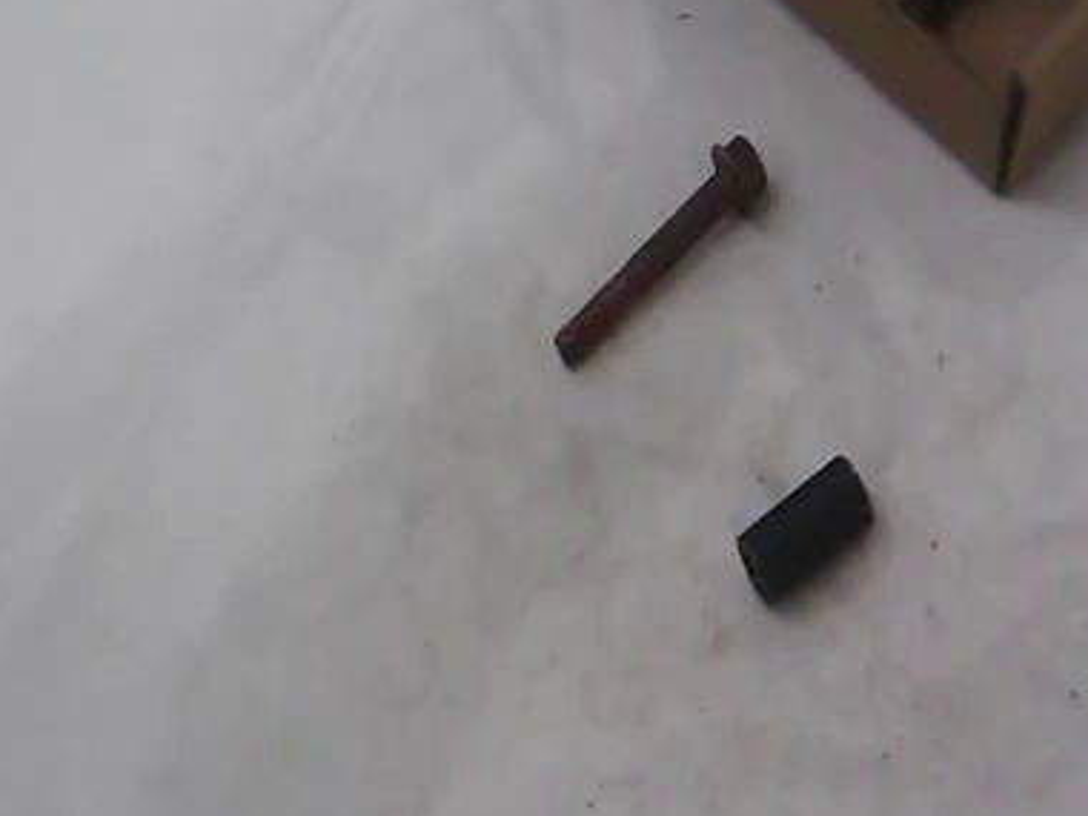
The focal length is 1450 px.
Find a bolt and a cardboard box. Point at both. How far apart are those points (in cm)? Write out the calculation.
Bolt: pixel (737, 184), depth: about 34.6 cm
Cardboard box: pixel (1043, 70), depth: about 31.6 cm
Offset across the image: about 6.3 cm
Depth offset = 34.6 - 31.6 = 3.0 cm
Straight-line distance = sqrt(offset across the image^2 + depth offset^2) = sqrt(6.3^2 + 3.0^2) = 7.0 cm
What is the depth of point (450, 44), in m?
0.378
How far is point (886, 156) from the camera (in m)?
0.343
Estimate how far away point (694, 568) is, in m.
0.334
